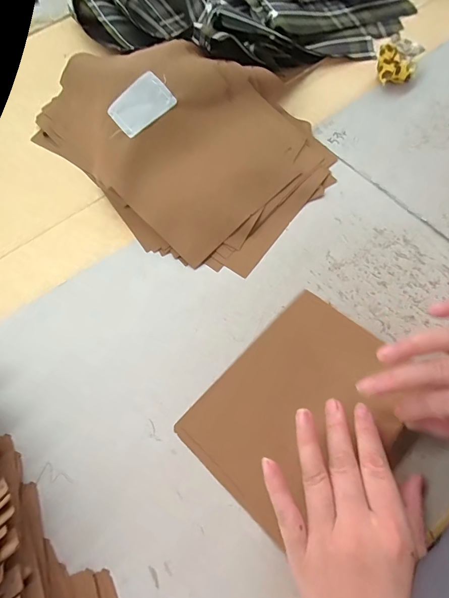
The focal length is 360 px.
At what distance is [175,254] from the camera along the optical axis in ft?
1.265

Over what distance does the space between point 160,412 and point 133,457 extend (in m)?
0.041

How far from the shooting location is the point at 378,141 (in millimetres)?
437

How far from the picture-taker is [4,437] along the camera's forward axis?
12.45 inches

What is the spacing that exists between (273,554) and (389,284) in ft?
0.846

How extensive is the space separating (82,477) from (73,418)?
0.050 meters

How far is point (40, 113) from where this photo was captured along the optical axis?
48.2 centimetres

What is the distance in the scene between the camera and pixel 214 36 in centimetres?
40.6

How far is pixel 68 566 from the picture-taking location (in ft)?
0.901

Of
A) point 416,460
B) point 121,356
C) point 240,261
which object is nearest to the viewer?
point 416,460

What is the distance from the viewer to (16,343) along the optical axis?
35.2 cm

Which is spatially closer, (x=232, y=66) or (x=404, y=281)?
(x=404, y=281)

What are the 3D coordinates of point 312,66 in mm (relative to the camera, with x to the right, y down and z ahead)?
(121, -321, 498)

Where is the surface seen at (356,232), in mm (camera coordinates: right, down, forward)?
(143, -71, 389)

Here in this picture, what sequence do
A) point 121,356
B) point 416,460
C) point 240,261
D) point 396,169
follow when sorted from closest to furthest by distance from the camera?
point 416,460 → point 121,356 → point 240,261 → point 396,169

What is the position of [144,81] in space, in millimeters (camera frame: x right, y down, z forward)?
(-87, -237, 395)

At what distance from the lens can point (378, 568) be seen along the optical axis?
0.213 m

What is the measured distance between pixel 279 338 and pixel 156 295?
133 mm

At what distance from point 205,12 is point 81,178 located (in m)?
0.276

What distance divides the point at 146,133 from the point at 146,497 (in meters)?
0.353

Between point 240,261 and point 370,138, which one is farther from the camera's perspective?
point 370,138

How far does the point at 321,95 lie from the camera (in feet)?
1.608

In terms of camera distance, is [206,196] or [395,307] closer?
[395,307]
